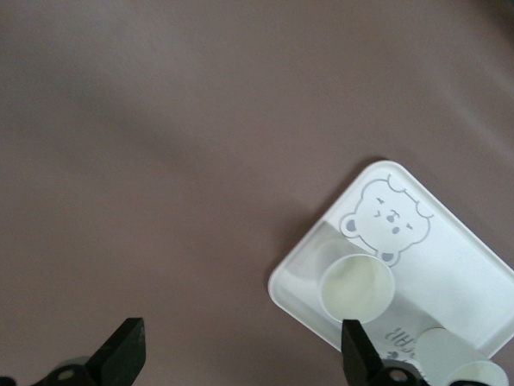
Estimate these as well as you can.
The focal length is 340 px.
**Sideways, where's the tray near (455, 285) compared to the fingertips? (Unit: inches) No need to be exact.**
Right by 10 in

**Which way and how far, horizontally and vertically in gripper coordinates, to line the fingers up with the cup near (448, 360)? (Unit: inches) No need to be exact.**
Right by 9 in and down by 5 in

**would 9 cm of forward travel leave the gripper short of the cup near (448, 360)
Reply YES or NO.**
YES

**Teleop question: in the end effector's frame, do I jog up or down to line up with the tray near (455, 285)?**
Down

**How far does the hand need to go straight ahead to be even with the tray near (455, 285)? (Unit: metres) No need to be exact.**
Approx. 0.26 m

